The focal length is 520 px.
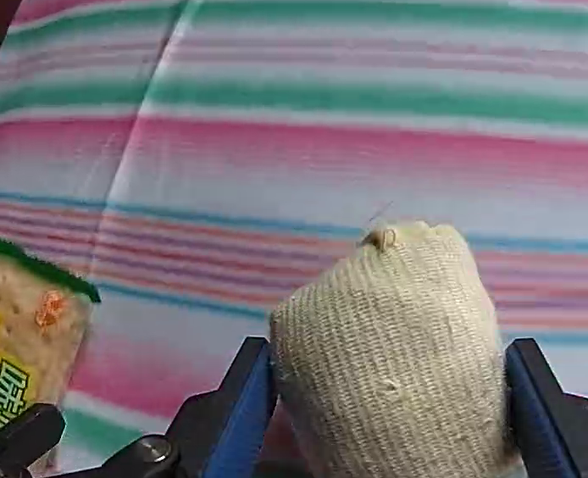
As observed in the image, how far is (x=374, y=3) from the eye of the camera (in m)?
0.200

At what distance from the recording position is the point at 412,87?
0.600 feet

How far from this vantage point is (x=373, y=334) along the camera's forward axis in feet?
0.348

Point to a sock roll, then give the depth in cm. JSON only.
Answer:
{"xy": [401, 381], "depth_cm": 10.2}

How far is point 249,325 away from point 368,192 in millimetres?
59

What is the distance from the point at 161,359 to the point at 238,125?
3.56 inches

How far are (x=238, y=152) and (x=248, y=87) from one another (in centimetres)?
2.9

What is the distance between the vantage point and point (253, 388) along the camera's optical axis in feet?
0.356

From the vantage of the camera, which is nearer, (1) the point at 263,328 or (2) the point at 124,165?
(1) the point at 263,328

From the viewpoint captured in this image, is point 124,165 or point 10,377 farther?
point 124,165

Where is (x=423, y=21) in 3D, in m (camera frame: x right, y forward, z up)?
(0.050, 0.191, 0.087)

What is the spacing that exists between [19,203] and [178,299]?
9.9cm

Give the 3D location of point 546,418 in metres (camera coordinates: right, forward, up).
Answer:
(0.046, 0.086, -0.035)

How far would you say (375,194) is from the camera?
0.566 feet

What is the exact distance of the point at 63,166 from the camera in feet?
0.696

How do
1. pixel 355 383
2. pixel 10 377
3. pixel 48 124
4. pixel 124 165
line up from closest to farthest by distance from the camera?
pixel 355 383 < pixel 10 377 < pixel 124 165 < pixel 48 124

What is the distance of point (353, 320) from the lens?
0.109 m

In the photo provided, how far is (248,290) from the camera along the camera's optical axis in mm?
173
